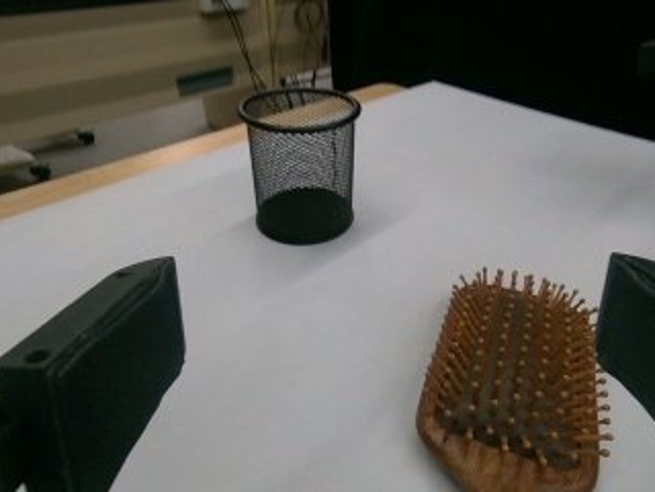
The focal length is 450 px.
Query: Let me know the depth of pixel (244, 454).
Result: about 21.4 cm
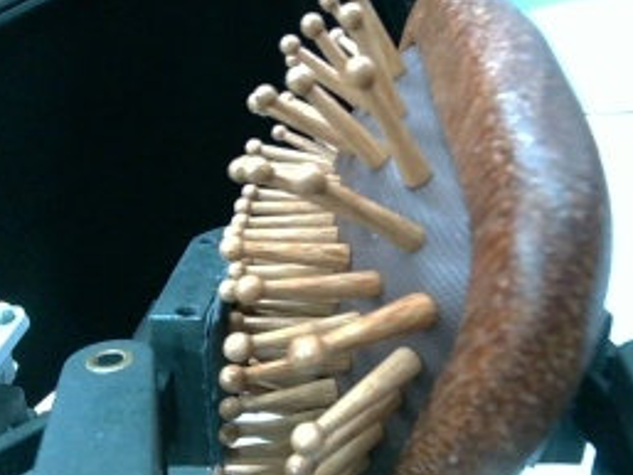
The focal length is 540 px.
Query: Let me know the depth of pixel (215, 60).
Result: about 129.7 cm
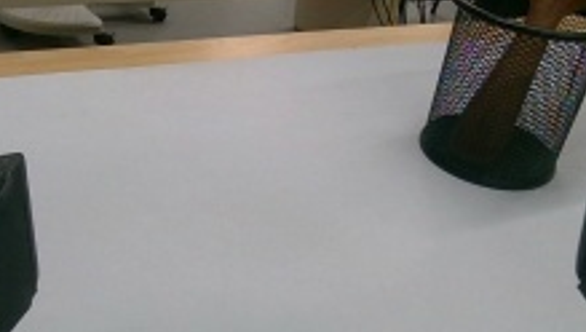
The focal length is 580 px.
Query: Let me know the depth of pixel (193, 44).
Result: about 53.1 cm
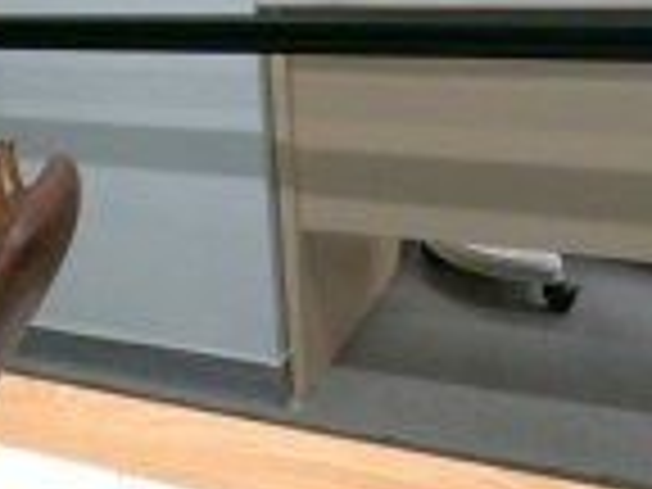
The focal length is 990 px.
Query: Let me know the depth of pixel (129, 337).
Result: about 176.6 cm
